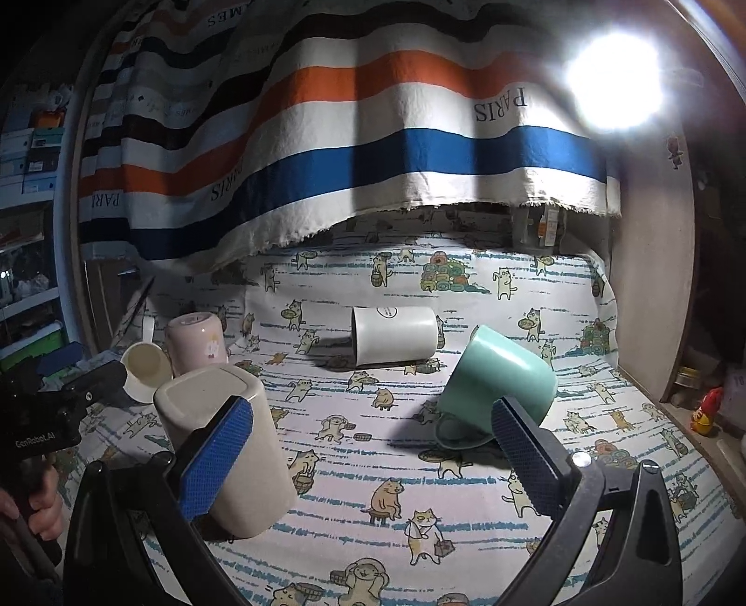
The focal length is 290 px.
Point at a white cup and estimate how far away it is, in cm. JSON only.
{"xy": [387, 335], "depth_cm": 36.3}
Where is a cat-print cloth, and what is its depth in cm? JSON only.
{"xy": [395, 518], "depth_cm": 16.1}
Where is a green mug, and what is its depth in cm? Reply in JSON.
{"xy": [493, 367], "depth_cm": 21.1}
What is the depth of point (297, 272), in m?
0.465
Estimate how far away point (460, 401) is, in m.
0.219
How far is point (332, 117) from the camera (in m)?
0.332
